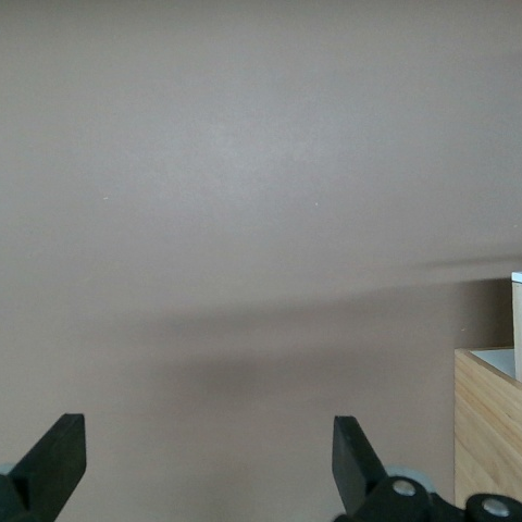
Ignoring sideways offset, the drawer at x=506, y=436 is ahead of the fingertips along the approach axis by 28 centimeters.
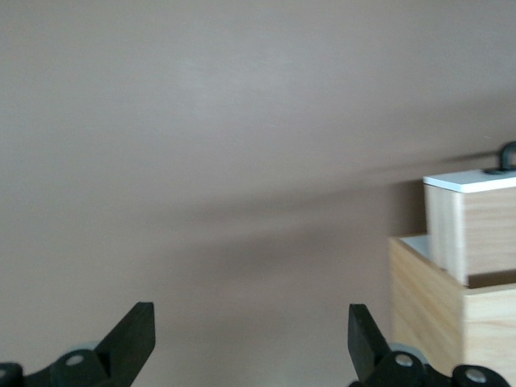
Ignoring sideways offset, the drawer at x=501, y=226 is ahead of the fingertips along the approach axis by 23 centimeters.
